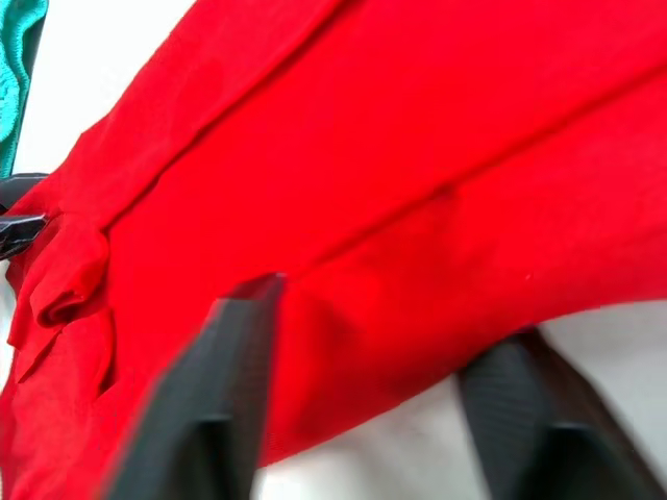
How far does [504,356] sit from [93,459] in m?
0.185

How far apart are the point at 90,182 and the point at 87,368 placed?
92mm

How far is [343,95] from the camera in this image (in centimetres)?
10.7

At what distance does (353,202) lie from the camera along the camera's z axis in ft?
0.329

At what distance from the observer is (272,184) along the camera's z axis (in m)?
0.122

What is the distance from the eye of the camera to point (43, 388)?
212 mm

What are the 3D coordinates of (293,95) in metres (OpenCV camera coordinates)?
(-0.012, -0.044, 0.120)

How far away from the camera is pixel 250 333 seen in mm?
68

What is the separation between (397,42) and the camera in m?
0.098

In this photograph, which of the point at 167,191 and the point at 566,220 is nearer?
the point at 566,220

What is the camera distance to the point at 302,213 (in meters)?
0.111

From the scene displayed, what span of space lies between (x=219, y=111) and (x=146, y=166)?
5.3 cm

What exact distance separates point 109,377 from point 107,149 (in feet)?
0.351

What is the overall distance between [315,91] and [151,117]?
9.7 centimetres

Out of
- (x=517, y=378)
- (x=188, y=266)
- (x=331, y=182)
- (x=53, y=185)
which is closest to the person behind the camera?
(x=517, y=378)

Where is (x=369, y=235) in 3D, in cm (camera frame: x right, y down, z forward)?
(0.9, -0.2, 9.7)

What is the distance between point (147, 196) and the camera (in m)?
0.176

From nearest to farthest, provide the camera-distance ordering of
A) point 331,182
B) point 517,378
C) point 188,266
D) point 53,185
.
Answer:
point 517,378, point 331,182, point 188,266, point 53,185

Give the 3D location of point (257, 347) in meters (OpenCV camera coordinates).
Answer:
(-0.013, 0.017, 0.070)

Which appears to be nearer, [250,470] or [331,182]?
[250,470]

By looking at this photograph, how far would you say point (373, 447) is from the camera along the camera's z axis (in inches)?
4.09

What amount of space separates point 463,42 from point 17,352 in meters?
0.288

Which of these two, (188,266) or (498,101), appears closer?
(498,101)
